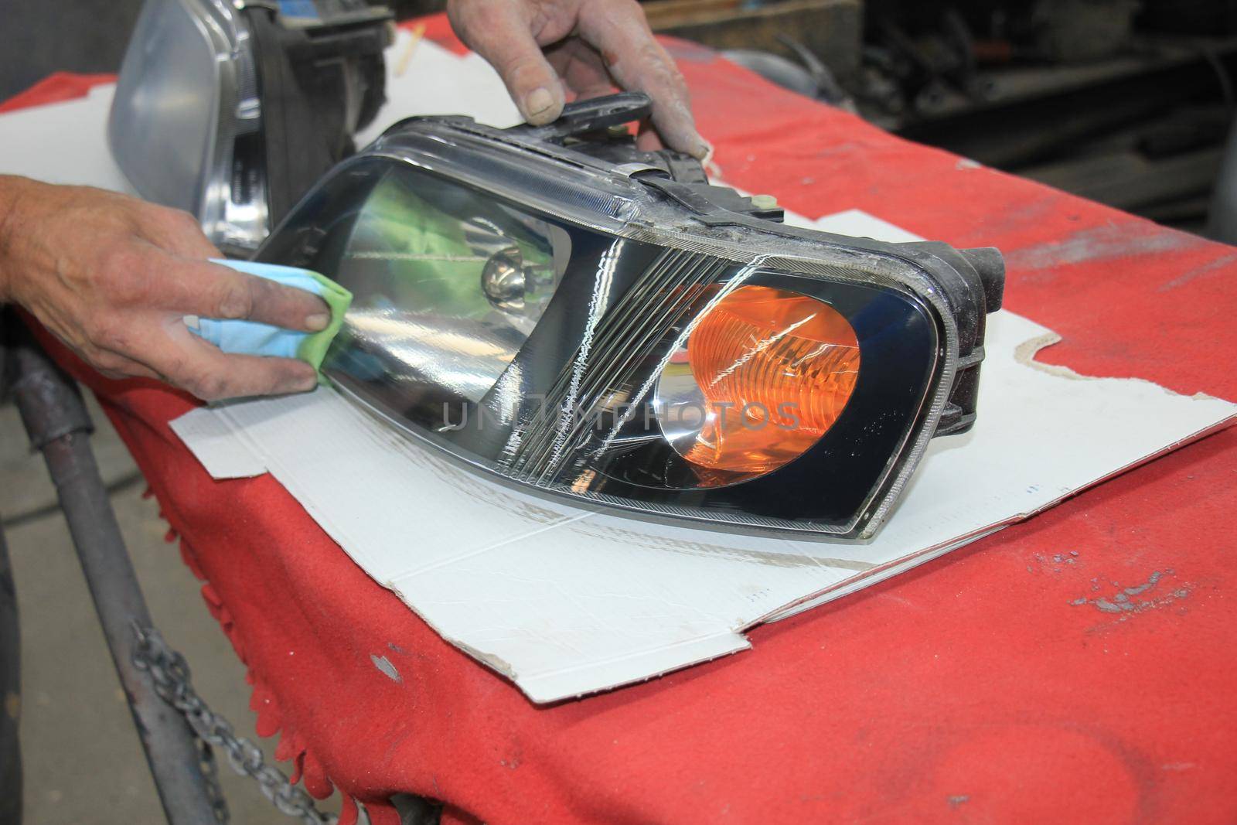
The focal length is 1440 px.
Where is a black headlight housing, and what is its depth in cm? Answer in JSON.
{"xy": [640, 323], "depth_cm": 82.9}
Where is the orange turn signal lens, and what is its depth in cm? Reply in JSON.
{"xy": [758, 380], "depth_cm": 82.1}
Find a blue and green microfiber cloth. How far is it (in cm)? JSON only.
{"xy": [277, 334], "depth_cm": 96.4}
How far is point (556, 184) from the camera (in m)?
0.871
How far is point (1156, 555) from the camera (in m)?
0.829
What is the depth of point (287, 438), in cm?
98.1
